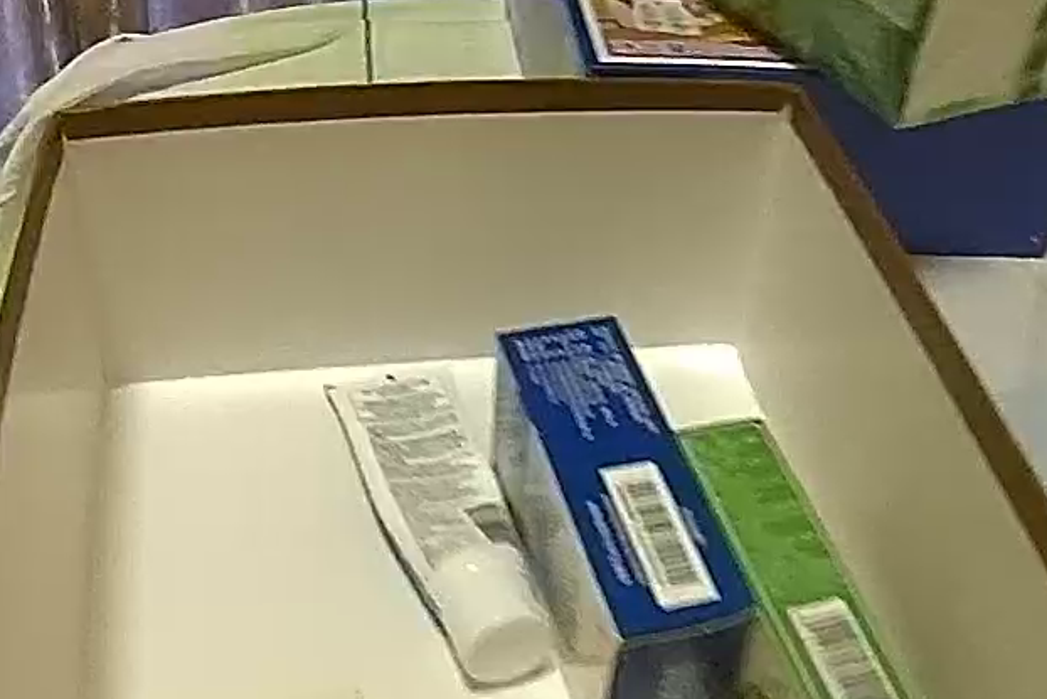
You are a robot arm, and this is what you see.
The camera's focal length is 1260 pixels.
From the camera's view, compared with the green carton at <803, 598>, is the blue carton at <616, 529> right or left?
Left
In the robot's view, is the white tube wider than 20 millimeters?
Yes
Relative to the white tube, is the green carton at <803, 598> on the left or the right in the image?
Right
